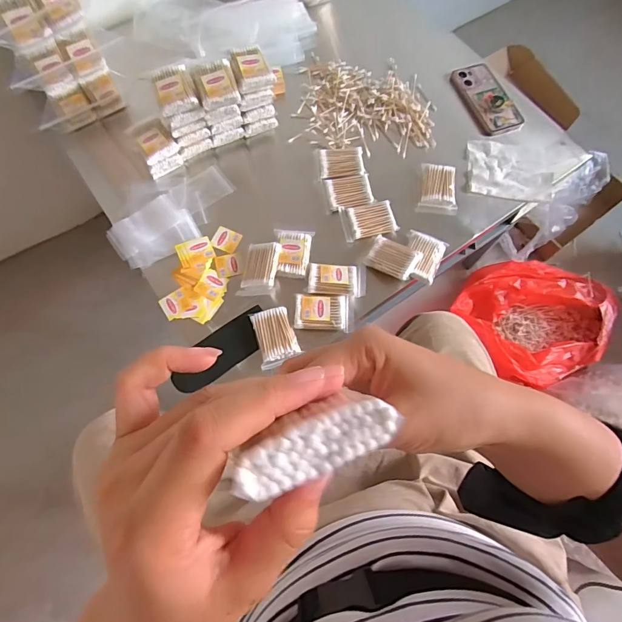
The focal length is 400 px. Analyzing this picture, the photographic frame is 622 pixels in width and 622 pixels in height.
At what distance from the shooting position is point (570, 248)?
1.188 metres

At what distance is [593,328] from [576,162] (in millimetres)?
508

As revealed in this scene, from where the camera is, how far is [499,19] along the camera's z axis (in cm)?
157.8

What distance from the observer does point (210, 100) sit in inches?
24.03

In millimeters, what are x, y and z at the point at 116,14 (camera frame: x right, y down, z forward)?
(-356, -544, 739)

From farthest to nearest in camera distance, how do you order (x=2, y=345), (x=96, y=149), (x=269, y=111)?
(x=2, y=345), (x=96, y=149), (x=269, y=111)

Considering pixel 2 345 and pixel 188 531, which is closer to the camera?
pixel 188 531

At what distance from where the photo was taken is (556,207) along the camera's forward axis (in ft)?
3.421

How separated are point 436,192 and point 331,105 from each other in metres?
0.255

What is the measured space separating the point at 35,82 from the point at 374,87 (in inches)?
22.18

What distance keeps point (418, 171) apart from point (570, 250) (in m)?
0.763

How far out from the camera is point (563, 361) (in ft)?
3.196

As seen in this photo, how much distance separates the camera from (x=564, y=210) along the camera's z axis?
3.412 feet

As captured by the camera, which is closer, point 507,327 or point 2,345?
point 507,327

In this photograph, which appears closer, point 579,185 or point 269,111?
point 269,111

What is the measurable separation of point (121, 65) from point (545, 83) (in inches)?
44.61

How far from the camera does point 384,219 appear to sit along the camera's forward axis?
2.172 ft

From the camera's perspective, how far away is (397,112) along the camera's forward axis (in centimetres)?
73.7

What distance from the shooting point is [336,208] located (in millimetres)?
668

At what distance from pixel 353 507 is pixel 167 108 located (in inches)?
23.60

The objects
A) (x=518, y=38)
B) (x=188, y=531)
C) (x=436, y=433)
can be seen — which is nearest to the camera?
(x=188, y=531)

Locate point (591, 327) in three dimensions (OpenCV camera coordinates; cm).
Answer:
(73.0, 4.3, 104.9)

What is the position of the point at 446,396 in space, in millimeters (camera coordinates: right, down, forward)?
(68, 43, 203)
